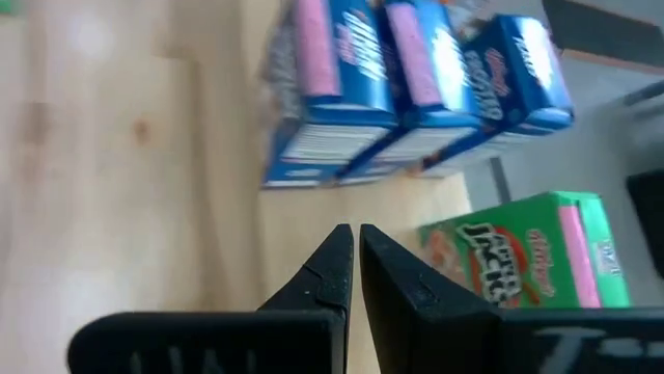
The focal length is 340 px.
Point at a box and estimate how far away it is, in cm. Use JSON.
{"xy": [526, 250], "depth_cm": 19.2}
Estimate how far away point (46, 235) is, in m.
0.22
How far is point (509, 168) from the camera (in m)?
1.57
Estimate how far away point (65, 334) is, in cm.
21.5
